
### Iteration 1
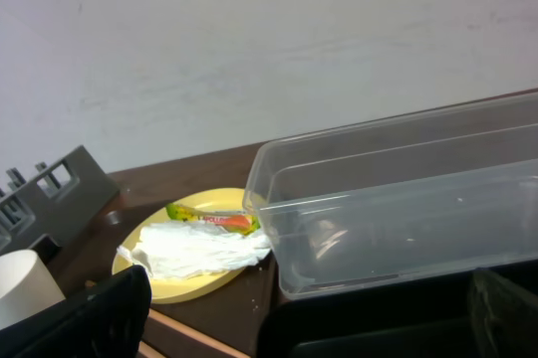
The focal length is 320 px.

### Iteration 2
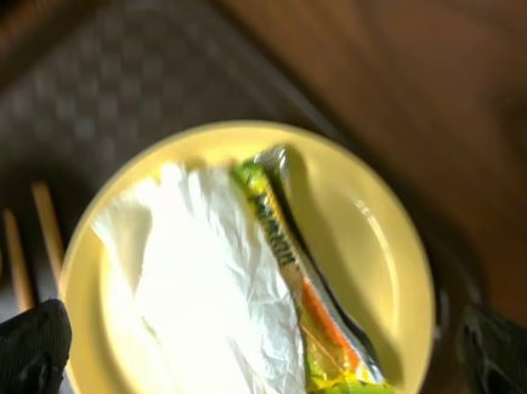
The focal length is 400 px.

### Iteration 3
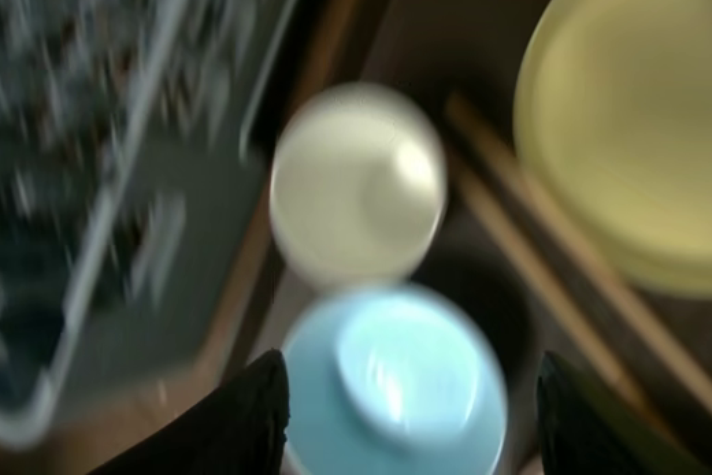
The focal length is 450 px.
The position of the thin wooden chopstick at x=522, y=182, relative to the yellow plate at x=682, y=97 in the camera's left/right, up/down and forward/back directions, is 8.0 centimeters to the left, 4.3 centimeters down and 1.9 centimeters forward.
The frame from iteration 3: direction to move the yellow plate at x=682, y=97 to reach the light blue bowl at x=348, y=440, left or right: left
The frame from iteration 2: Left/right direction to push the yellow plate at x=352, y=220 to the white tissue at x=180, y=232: left.
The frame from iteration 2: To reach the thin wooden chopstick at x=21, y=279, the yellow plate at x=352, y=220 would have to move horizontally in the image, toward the left.
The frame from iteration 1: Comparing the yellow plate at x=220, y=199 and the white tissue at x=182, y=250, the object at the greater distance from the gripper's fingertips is the yellow plate.
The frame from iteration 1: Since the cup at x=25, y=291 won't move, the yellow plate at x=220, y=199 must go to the left in the image to meet it.
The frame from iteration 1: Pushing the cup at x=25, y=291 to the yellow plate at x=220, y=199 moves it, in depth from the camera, farther
